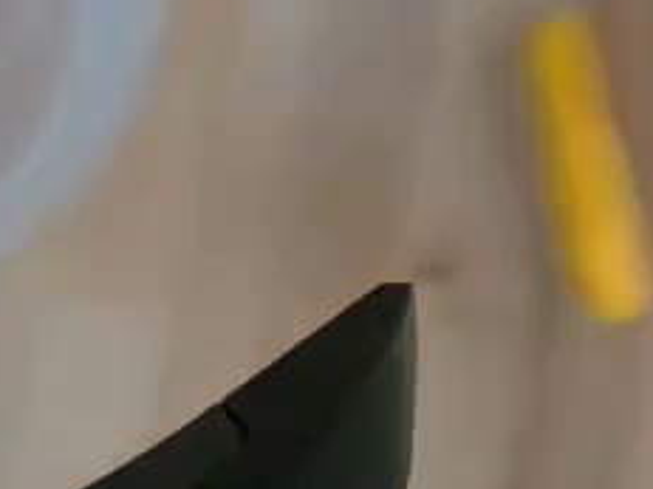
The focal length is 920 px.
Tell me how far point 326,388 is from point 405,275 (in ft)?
0.412

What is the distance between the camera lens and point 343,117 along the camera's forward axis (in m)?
0.197

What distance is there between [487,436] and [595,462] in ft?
0.086

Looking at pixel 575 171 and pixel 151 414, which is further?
pixel 151 414

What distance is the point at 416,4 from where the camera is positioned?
7.48 inches

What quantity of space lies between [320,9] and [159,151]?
0.146 ft

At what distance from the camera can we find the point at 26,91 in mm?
190

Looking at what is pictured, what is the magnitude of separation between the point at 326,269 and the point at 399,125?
0.035 meters

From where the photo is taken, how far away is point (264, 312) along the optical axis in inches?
8.15

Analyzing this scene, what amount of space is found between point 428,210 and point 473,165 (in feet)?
0.046

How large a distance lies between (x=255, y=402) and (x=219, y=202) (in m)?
0.128

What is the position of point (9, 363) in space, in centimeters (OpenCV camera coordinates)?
(-6.4, 2.4, 21.1)

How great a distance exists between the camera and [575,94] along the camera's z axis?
7.20 inches

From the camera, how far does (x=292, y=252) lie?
204 millimetres

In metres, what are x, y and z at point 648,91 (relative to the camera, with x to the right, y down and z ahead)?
(0.069, -0.033, 0.188)

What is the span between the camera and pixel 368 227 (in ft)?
0.661

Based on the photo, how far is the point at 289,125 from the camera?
0.650ft

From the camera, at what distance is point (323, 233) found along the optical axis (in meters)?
0.202

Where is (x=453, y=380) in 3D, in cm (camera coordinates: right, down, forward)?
(2.9, 3.1, 20.8)

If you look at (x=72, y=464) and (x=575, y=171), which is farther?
(x=72, y=464)
